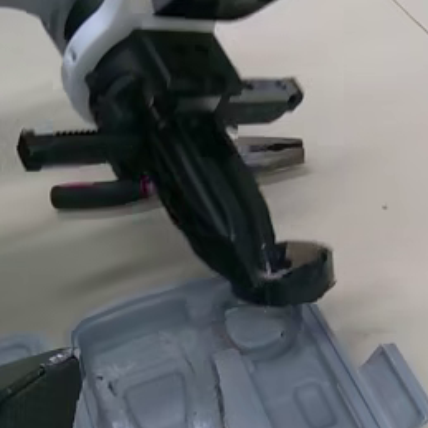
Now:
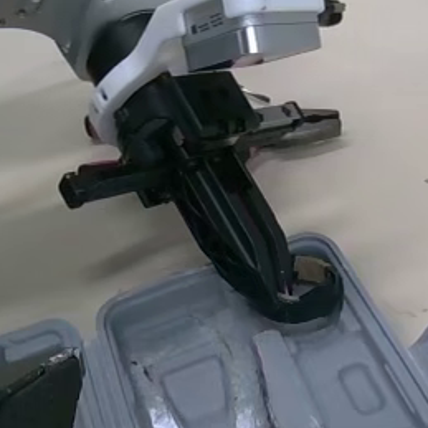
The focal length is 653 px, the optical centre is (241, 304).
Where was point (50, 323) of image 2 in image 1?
[20, 337]
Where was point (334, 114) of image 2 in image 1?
[298, 143]
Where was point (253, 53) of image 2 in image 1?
moved
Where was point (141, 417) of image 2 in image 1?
out of view
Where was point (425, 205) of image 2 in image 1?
[382, 233]
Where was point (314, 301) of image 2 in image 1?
moved
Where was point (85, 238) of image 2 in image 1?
[57, 257]
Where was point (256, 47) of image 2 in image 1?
moved
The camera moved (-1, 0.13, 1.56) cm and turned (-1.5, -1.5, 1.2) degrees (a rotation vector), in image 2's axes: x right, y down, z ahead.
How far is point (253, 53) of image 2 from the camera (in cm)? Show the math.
In image 1: it moved, so can't triangulate
Estimated depth: about 23.0 cm
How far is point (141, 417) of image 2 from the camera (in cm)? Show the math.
In image 1: out of view, so can't triangulate
Estimated depth: about 27.9 cm
